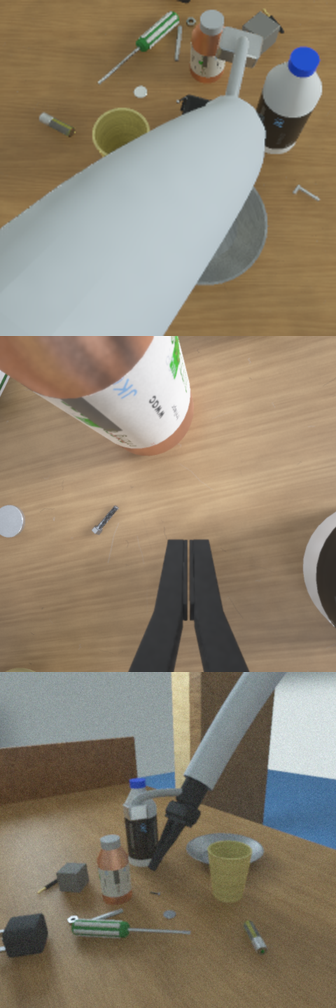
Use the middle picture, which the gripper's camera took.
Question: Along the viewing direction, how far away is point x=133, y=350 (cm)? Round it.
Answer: 5 centimetres.

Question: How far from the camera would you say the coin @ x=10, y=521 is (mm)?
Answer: 138 millimetres.

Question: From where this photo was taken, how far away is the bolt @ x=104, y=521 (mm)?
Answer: 123 millimetres.

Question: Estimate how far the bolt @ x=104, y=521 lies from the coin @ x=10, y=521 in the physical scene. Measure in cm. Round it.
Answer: 6 centimetres.

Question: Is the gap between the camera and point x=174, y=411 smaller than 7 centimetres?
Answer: No.

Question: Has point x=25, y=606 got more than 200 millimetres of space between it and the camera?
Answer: No.

